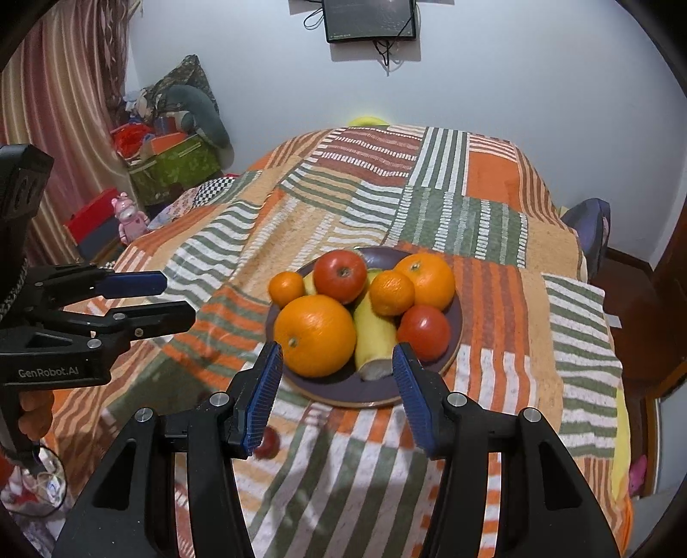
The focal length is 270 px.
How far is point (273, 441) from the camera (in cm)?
17.1
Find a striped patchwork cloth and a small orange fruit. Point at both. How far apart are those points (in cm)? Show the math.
Striped patchwork cloth: pixel (349, 487), depth ≈ 14.5 cm
Small orange fruit: pixel (392, 291), depth ≈ 20.1 cm
Difference across the image ≈ 13.9 cm
Depth difference = 20.1 - 14.5 = 5.6 cm
Total distance = sqrt(difference across the image^2 + depth difference^2) = sqrt(13.9^2 + 5.6^2) = 15.0 cm
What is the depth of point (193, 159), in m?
1.267
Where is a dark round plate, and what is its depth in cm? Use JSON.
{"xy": [344, 388], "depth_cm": 20.3}
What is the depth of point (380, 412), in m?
0.185
